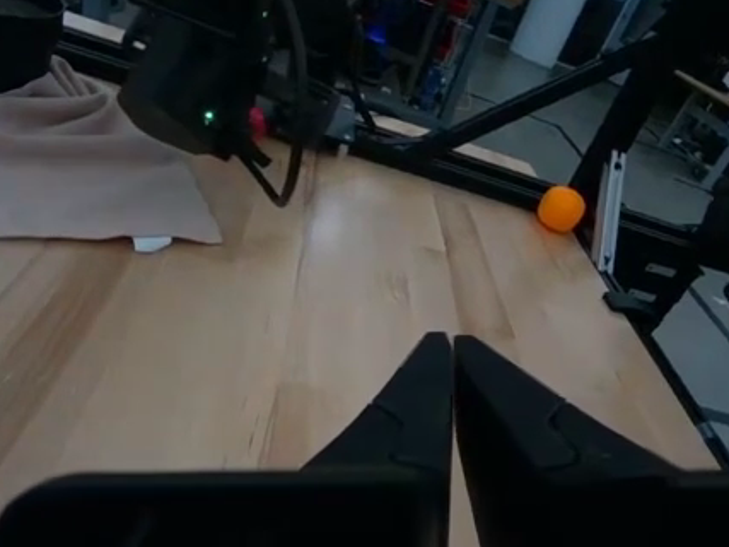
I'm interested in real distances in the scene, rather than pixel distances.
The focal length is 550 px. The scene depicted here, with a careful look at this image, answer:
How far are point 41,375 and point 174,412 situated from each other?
68mm

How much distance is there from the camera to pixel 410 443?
0.064 m

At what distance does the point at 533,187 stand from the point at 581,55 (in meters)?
5.265

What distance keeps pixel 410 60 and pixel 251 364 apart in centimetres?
350.4

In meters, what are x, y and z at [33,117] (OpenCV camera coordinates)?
(-0.261, -0.124, 0.453)

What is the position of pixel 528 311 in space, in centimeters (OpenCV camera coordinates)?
(15.1, 3.5, 49.8)

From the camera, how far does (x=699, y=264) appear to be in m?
0.748

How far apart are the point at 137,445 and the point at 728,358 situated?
9.138 ft

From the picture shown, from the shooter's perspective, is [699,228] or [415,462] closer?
[415,462]

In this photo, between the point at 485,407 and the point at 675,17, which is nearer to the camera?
the point at 485,407

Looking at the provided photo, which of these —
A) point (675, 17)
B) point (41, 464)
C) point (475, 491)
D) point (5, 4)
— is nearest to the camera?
point (475, 491)

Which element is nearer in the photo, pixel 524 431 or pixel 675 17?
pixel 524 431

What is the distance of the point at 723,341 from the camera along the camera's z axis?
8.320ft

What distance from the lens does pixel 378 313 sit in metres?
0.425

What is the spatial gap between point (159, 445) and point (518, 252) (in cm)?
43.0

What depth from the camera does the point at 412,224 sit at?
0.566 metres

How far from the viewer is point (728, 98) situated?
4.363 m

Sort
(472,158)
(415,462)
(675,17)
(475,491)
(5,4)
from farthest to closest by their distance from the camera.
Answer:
(472,158), (675,17), (5,4), (475,491), (415,462)

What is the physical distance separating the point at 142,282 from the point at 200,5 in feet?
0.577

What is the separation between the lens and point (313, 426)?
317 mm

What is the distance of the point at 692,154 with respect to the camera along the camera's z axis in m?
4.704

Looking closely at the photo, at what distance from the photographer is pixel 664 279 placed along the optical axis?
74.9 centimetres

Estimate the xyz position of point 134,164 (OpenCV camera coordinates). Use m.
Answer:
(-0.192, -0.091, 0.478)
